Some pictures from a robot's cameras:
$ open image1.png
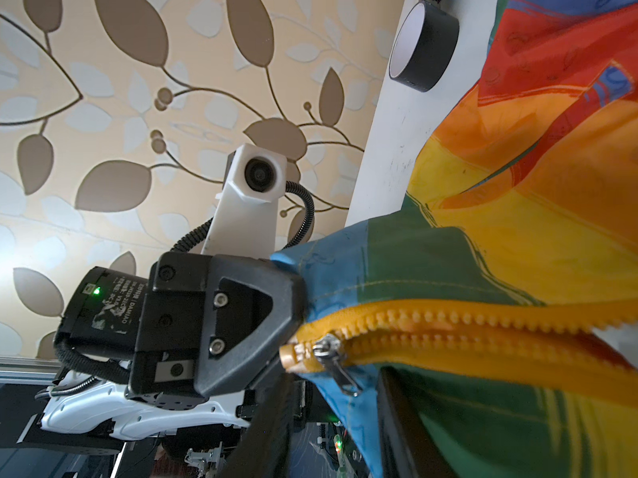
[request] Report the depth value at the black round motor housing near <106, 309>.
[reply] Approximately 8.3 in
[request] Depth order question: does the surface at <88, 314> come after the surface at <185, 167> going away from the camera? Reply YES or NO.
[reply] NO
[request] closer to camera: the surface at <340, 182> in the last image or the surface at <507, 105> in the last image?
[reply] The surface at <507, 105> in the last image
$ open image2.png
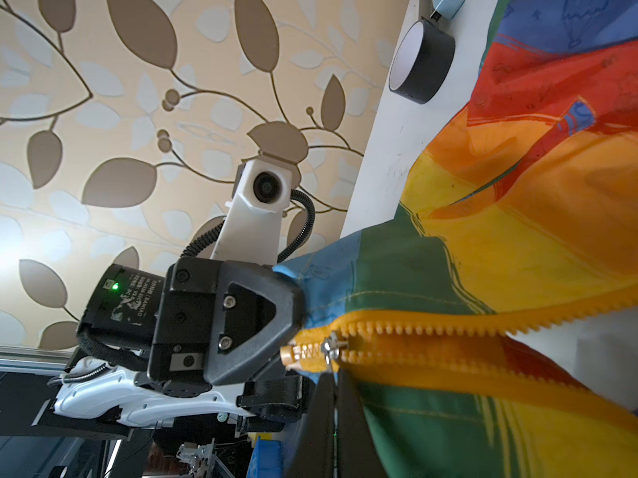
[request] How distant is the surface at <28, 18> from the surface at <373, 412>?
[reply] Approximately 30.5 in
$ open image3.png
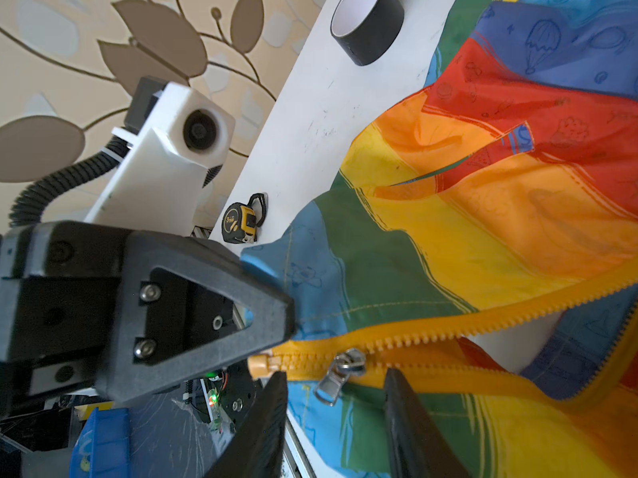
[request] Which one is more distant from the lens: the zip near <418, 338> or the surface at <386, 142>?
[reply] The surface at <386, 142>
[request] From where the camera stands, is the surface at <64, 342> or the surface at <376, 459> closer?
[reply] The surface at <376, 459>
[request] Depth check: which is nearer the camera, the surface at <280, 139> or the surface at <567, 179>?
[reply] The surface at <567, 179>
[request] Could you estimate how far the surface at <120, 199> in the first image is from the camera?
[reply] Approximately 22.7 in
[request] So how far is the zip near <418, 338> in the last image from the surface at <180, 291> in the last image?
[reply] Approximately 4.2 in
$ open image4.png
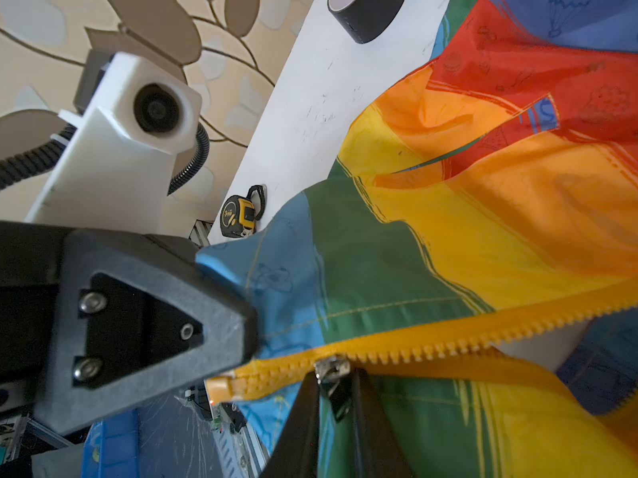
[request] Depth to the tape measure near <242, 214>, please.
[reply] Approximately 16.4 in
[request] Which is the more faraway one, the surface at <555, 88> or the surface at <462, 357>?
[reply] The surface at <555, 88>
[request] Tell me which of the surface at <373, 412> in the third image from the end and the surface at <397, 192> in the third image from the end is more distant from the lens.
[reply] The surface at <397, 192> in the third image from the end
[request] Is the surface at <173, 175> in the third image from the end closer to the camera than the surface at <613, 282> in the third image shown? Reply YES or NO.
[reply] NO
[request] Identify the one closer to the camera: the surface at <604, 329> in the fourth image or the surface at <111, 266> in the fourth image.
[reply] The surface at <111, 266> in the fourth image
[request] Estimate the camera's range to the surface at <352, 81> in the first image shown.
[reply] Approximately 23.3 in
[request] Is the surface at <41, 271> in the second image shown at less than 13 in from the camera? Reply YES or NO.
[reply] NO
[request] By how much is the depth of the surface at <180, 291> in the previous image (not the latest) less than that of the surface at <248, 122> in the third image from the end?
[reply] 18.3 in
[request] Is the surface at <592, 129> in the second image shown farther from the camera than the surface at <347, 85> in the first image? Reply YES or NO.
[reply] NO
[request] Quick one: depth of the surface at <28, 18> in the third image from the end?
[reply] Approximately 19.2 in
